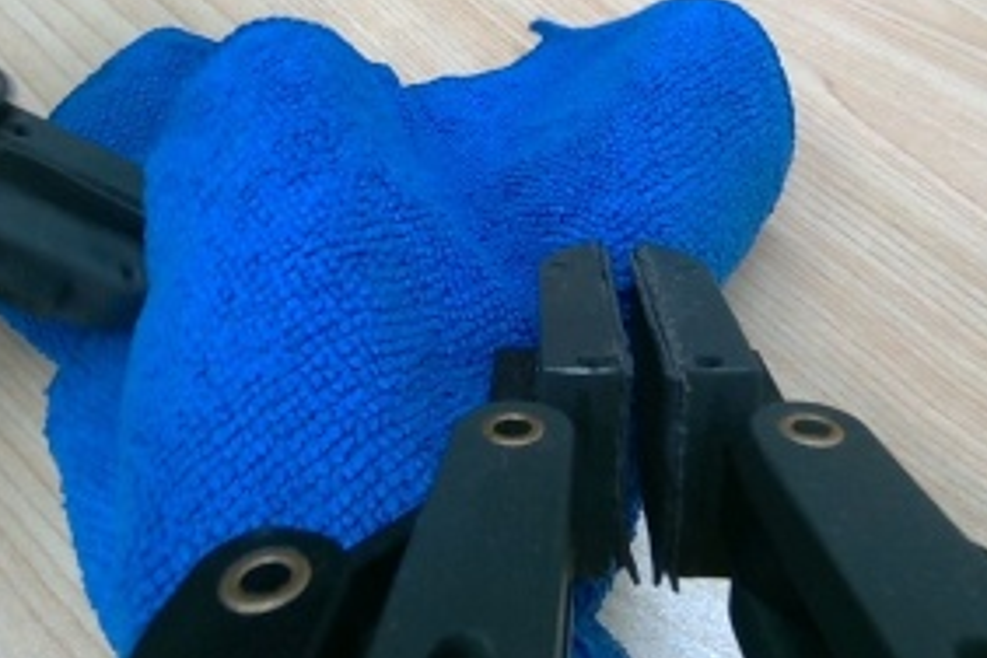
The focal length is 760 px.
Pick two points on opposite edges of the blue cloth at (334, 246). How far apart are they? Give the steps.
Real size ≈ 15.7 cm
Opposite edges: (51, 388), (762, 32)
Apparent size = √((762 − 51)² + (388 − 32)²) = 795 px
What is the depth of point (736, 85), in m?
0.15
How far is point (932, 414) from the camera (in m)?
0.16
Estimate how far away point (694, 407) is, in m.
0.07
